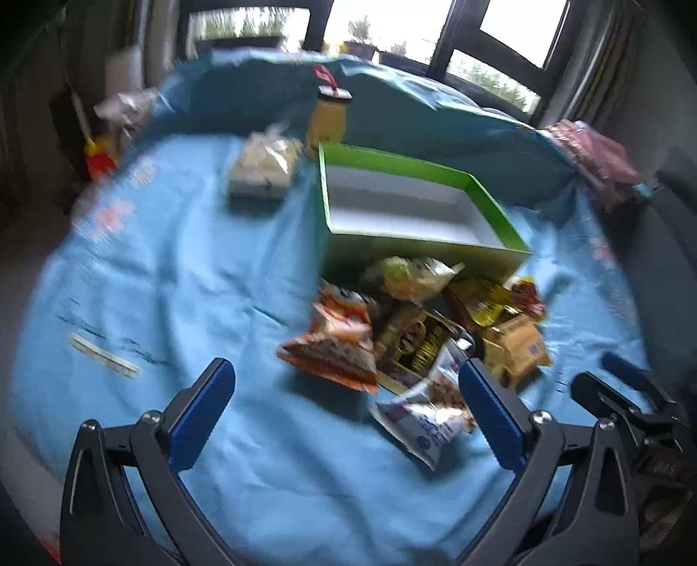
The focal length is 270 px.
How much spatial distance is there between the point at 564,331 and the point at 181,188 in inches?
24.94

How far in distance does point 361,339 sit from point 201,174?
0.369m

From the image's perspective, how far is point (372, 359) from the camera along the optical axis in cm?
20.3

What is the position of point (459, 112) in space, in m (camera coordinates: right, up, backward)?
(0.255, 0.404, -0.491)

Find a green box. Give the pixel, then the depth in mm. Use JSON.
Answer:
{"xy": [492, 209], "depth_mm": 366}

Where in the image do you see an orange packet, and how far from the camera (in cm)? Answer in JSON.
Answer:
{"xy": [335, 343], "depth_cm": 19.5}

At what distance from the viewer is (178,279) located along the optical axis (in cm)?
23.3

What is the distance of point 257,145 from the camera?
0.338 meters

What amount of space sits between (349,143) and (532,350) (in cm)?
51.2

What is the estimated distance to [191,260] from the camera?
0.828 feet

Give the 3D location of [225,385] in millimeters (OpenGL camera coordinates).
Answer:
(-53, -42, -98)

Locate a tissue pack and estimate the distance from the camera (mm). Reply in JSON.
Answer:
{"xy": [263, 167], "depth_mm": 318}

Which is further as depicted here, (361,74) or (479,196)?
(361,74)

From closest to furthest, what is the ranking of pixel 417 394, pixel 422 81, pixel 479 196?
pixel 417 394 → pixel 479 196 → pixel 422 81

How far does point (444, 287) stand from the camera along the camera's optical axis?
309 millimetres

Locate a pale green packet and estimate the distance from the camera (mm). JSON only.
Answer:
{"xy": [404, 276], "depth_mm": 231}

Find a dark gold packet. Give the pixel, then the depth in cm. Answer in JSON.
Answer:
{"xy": [414, 335], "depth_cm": 22.9}

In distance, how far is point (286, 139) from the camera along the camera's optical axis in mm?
368

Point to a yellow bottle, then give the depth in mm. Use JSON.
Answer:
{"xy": [329, 119], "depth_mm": 404}

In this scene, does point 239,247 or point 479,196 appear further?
point 479,196

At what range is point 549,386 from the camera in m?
0.240

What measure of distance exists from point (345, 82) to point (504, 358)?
0.596 meters

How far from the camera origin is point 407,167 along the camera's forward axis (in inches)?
15.48
